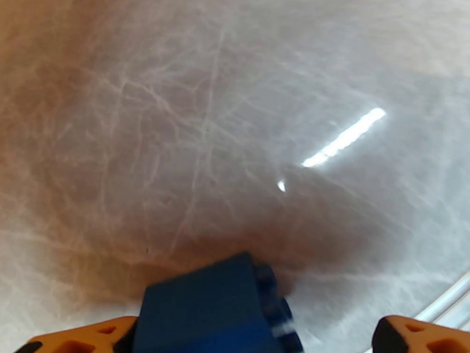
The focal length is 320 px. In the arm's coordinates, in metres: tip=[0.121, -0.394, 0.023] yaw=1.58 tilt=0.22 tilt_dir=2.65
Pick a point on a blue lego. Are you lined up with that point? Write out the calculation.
Blue lego: at (205, 337)
Going straight down, the gripper lands at: (237, 319)
Gap right in the picture ≈ -0.010 m
Gap up in the picture ≈ 0.010 m (measured in the arm's xy plane; from this camera angle, the point appears below the landing spot)
Picture right, in the arm's axes = (cos(yaw), sin(yaw)) = (cos(1.58), sin(1.58)) = (-0.009, 1.000)
Picture up, in the arm's axes = (-sin(yaw), cos(yaw)) = (-1.000, -0.009)
Move = gap right * picture right + gap up * picture up = -0.010 * (-0.009, 1.000) + 0.010 * (-1.000, -0.009) = (-0.010, -0.010) m
New position = tip + move = (0.121, -0.394) + (-0.010, -0.010) = (0.111, -0.404) m
Length of the move = sqrt((-0.010)^2 + (-0.010)^2) = 0.014 m
Lined up (within 0.02 m)? 0.014 < 0.02, so yes
